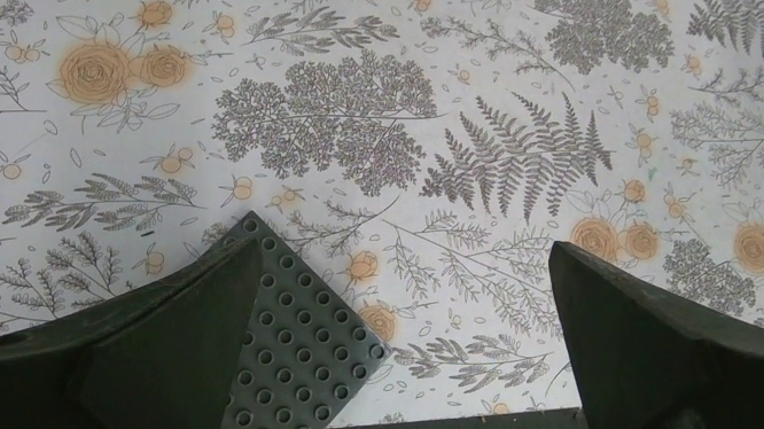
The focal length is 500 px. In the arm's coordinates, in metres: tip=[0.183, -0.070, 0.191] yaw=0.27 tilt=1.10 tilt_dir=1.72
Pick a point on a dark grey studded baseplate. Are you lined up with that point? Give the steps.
Dark grey studded baseplate: pixel (312, 353)
Spot straight below the gripper: (345, 277)
Error right in the picture: about -0.020 m
Error up in the picture: about -0.047 m
Picture right, in the arm's axes = (cos(yaw), sin(yaw)) = (cos(0.27), sin(0.27)) = (0.964, 0.267)
Picture up, in the arm's axes = (-sin(yaw), cos(yaw)) = (-0.267, 0.964)
Move = error right * picture right + error up * picture up = -0.020 * (0.964, 0.267) + (-0.047) * (-0.267, 0.964) = (-0.007, -0.051) m
Goal = tip + move = (0.183, -0.070) + (-0.007, -0.051) = (0.176, -0.121) m
Length of the move = sqrt((-0.007)^2 + (-0.051)^2) = 0.051 m
Lined up (within 0.02 m)? 0.051 >= 0.02, so no
